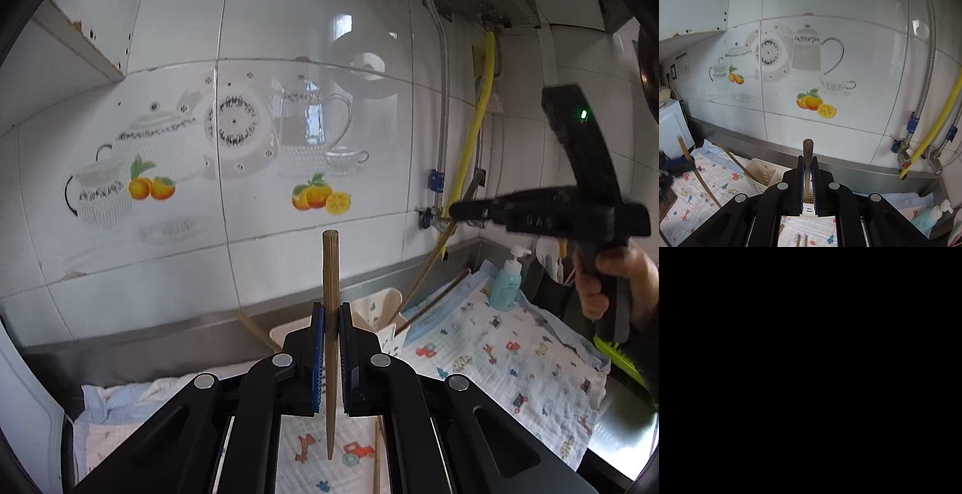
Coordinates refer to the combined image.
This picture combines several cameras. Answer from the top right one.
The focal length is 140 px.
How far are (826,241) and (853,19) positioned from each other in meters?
0.519

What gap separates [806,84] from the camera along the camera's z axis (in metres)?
0.299

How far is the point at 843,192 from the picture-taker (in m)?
0.071

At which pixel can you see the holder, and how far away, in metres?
(762, 174), 0.340 metres

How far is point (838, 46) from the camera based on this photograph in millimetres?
240

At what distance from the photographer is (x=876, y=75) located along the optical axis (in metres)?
0.247

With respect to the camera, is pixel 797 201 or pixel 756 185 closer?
pixel 797 201

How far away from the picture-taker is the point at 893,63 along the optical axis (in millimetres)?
223

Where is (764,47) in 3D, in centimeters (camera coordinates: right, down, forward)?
(-10.8, -18.2, 27.4)

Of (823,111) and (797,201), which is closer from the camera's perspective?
(797,201)

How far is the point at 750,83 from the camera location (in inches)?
13.14

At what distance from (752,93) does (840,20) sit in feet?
0.952

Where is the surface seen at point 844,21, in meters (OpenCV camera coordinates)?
(0.071, -0.204, 0.208)

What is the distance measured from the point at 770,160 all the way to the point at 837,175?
223 mm

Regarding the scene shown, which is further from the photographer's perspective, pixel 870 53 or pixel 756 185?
pixel 756 185

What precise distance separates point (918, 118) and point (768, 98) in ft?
1.204

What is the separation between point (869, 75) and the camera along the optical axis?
0.827 ft

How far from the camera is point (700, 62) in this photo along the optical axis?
0.335 meters
